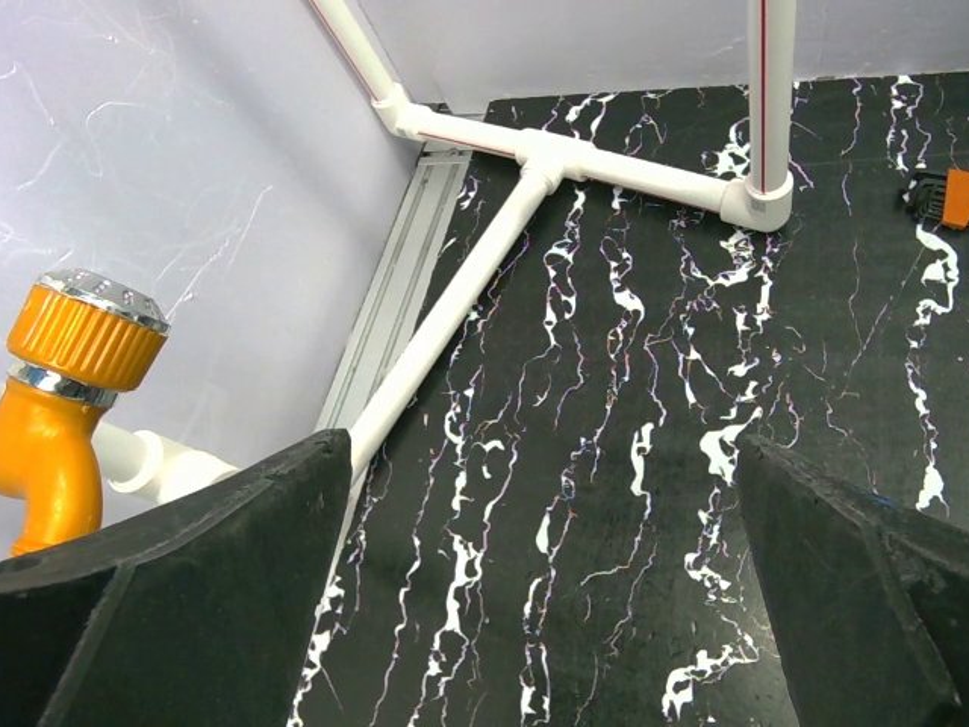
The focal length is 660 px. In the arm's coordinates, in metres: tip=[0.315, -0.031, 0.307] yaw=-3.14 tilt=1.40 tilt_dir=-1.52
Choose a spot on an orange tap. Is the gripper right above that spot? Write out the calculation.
Orange tap: at (88, 333)
Spot straight below the gripper: (661, 629)
Offset right in the image ~ -0.134 m
Offset up in the image ~ 0.044 m
Image right, in the arm's axes = (cos(yaw), sin(yaw)) = (cos(-3.14), sin(-3.14)) = (-1.000, -0.002)
Image up, in the arm's axes = (-sin(yaw), cos(yaw)) = (0.002, -1.000)
Move = offset right * image right + offset up * image up = -0.134 * (-1.000, -0.002) + 0.044 * (0.002, -1.000) = (0.134, -0.044) m
Target = tip + move = (0.315, -0.031) + (0.134, -0.044) = (0.449, -0.075) m
Distance to move = sqrt(0.134**2 + (-0.044)**2) = 0.141 m
Lined up (within 0.02 m)? 0.141 >= 0.02, so no
